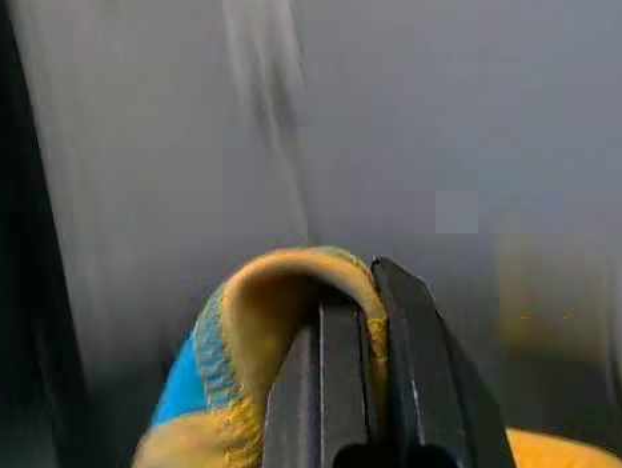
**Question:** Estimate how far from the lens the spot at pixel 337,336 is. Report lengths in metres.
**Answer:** 0.080 m

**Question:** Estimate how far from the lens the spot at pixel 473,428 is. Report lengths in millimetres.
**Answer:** 70 mm

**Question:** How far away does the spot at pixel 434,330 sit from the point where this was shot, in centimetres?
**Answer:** 8.1 cm

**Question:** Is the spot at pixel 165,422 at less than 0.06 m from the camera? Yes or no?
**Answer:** no

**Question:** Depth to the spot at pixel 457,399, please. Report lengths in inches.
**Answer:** 2.8 in

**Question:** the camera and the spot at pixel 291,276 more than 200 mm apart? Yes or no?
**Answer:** no

